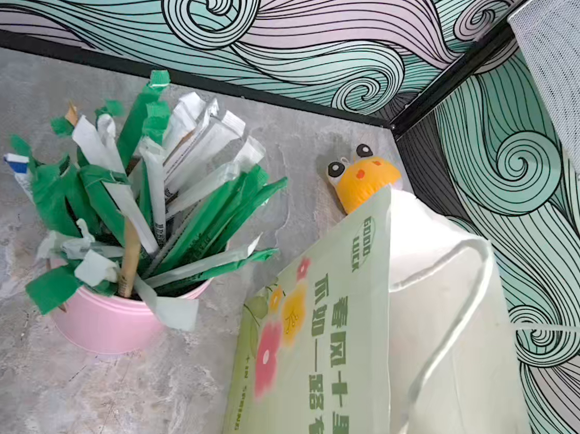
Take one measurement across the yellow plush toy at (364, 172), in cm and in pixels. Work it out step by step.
True size ≈ 9.5 cm
Edge pixels: (335, 188), (388, 161)
Size in the image = √((388 − 335)² + (188 − 161)²) = 59 px
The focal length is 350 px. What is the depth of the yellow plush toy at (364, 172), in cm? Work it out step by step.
Depth = focal length × true size ÷ size in the image = 350 × 9.5 ÷ 59 = 56.4 cm
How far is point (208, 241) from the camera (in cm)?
25.5
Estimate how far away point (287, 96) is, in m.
0.634
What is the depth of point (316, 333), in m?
0.258
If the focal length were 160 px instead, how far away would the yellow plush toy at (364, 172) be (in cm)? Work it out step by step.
Depth = focal length × true size ÷ size in the image = 160 × 9.5 ÷ 59 = 25.8 cm
